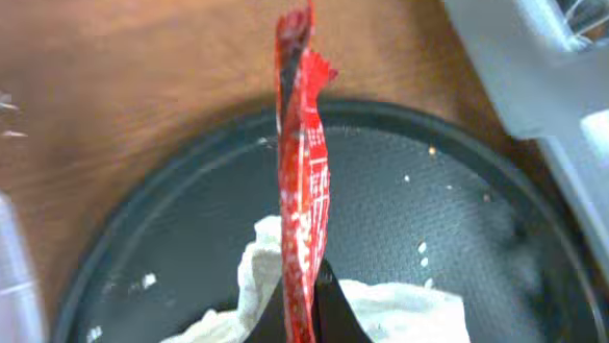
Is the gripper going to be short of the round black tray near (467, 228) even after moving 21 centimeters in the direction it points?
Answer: no
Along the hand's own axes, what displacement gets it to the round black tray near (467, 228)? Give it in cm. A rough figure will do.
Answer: right 11, then down 8, then forward 12
